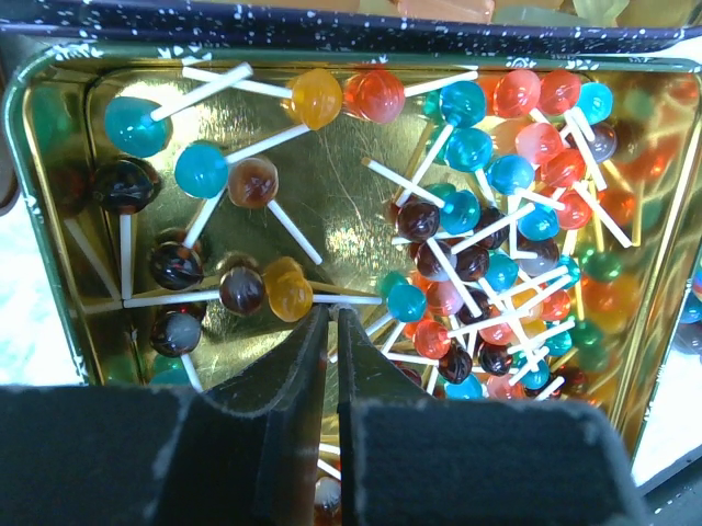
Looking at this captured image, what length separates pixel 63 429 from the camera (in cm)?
3.2

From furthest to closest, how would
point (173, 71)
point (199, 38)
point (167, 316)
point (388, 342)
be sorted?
point (388, 342)
point (167, 316)
point (173, 71)
point (199, 38)

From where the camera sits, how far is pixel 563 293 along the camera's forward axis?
0.548 ft

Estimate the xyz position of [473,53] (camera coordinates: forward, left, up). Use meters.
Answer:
(0.090, -0.026, 0.045)

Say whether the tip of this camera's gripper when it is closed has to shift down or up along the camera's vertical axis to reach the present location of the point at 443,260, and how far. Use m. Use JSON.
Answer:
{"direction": "up", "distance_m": 0.020}

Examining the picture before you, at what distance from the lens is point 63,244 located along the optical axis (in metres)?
0.09

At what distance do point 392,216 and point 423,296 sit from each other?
3.1 centimetres

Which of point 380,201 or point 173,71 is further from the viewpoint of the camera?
point 380,201

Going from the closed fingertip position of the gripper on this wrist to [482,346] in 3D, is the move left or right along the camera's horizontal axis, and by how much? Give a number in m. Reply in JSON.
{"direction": "right", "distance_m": 0.059}

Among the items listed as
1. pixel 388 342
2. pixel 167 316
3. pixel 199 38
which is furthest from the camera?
pixel 388 342

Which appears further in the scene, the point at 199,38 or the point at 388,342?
the point at 388,342

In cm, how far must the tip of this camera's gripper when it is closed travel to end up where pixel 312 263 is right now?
2.0

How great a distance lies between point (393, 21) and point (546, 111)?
0.272 feet

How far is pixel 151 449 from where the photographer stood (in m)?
0.04

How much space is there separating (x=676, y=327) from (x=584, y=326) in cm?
3.7

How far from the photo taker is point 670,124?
130 mm

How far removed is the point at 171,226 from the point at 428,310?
9.2 centimetres

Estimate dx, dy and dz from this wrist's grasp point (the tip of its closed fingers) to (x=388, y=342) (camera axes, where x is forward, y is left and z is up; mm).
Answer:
(11, -21, -11)

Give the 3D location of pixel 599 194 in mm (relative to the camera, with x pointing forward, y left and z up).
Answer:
(156, -91, 26)

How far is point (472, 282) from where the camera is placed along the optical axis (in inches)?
6.04

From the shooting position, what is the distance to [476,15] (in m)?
0.12

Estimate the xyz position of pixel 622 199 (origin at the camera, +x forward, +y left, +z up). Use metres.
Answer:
(0.150, -0.096, 0.023)

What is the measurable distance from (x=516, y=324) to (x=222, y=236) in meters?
0.11

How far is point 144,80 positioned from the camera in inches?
4.09

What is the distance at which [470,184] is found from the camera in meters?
0.15

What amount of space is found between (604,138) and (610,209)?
0.03 metres

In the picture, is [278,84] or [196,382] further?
[196,382]
